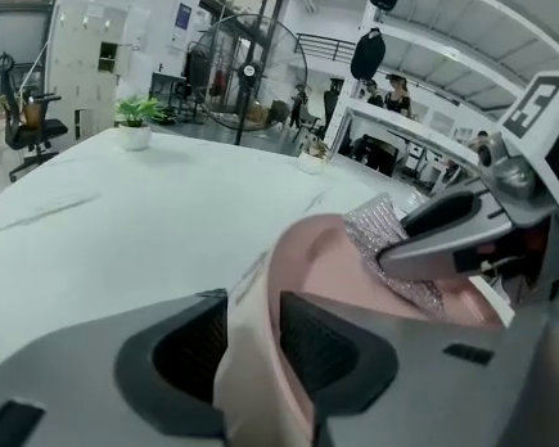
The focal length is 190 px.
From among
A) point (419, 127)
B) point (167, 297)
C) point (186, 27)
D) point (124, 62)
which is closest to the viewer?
point (167, 297)

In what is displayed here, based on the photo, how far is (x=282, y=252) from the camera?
5.76 inches

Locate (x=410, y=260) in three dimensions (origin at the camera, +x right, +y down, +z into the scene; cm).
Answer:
(9.6, 2.8, 13.2)

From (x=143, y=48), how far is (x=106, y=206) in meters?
3.201

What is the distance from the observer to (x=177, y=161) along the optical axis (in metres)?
0.284

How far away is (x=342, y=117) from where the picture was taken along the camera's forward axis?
87.7cm

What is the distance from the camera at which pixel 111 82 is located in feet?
4.866

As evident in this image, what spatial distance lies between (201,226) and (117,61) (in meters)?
2.996

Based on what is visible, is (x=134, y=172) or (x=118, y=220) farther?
(x=134, y=172)

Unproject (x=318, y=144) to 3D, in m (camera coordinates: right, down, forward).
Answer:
(0.091, -0.177, 0.416)

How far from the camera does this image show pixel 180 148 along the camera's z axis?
0.337 m

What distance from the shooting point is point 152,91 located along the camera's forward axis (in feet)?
7.112

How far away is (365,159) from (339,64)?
11.576 feet

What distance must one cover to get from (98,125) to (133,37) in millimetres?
1284

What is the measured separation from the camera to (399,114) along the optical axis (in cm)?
76.2

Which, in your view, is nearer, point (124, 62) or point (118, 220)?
point (118, 220)

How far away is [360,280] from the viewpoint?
0.185 metres

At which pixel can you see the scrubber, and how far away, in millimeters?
(388, 251), 148 millimeters
